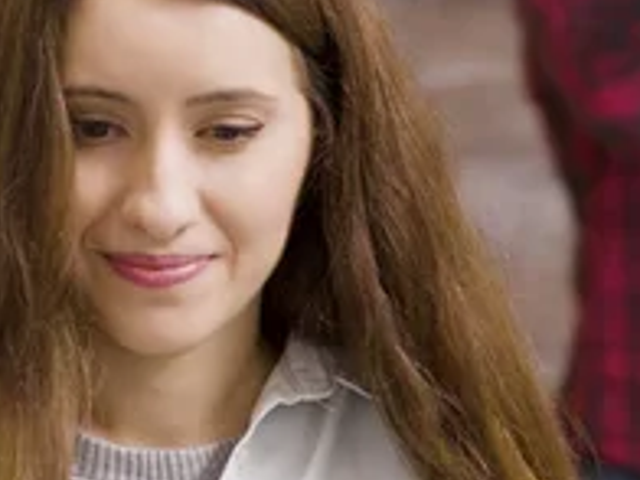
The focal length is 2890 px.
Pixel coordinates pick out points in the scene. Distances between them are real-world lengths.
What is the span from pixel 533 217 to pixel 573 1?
331mm

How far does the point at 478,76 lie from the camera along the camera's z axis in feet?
13.9

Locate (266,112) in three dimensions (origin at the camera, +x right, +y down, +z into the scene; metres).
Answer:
(-0.03, -0.08, 1.75)

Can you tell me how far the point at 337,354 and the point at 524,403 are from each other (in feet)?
0.43

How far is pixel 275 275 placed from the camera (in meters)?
1.89

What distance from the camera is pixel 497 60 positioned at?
167 inches

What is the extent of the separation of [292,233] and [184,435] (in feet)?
0.49

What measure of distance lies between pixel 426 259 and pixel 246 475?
175 millimetres

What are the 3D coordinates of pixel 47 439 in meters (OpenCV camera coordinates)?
(-0.16, 0.12, 1.74)

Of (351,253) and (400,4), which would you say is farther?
(400,4)

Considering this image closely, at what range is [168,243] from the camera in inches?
67.4

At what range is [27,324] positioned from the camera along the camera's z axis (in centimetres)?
173

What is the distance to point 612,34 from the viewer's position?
405 centimetres

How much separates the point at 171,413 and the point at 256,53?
242 millimetres

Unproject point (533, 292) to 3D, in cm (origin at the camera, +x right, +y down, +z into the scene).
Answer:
(31, 8, 423)

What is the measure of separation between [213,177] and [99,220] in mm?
74

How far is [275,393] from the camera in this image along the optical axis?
1801mm

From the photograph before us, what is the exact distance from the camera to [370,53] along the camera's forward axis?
5.94 ft

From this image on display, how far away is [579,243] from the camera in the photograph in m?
4.15
